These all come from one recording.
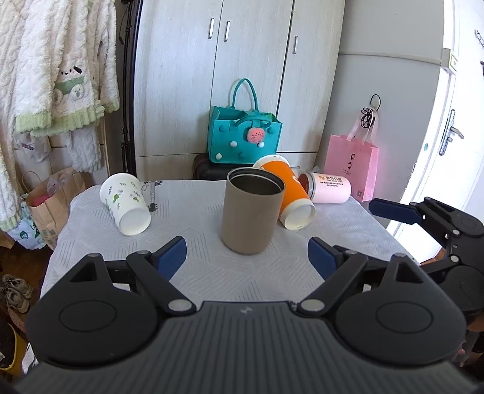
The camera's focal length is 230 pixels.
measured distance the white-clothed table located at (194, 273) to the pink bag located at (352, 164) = 93 cm
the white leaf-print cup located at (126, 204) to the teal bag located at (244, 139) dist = 66 cm
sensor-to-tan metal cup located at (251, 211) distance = 26 cm
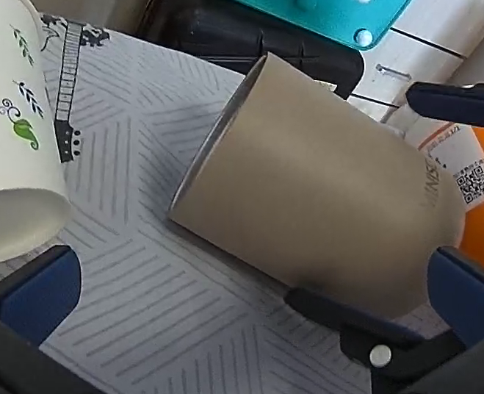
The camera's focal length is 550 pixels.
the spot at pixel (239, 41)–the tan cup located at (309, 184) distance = 59 cm
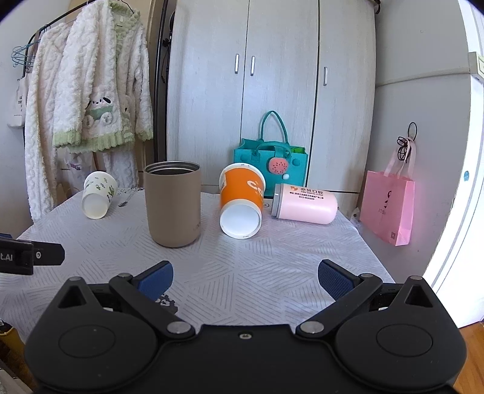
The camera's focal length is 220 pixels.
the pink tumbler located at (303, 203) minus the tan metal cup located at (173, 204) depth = 10 cm
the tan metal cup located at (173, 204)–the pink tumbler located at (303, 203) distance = 21 cm
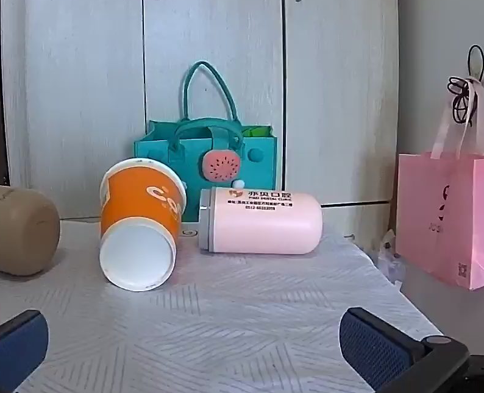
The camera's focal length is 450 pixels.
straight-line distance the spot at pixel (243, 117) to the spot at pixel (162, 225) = 79 cm
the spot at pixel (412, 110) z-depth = 116 cm
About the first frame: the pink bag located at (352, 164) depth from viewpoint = 97 cm
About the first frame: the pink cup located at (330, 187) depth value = 42 cm
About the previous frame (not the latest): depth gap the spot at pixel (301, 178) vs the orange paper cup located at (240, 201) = 58 cm
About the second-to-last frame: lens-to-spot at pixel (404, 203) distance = 67 cm
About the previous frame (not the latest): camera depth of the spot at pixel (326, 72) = 87 cm
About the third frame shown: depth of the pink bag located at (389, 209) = 77 cm
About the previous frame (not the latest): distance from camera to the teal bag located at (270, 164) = 82 cm
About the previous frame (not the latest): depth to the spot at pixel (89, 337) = 4 cm
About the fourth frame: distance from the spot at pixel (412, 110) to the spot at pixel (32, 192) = 106 cm
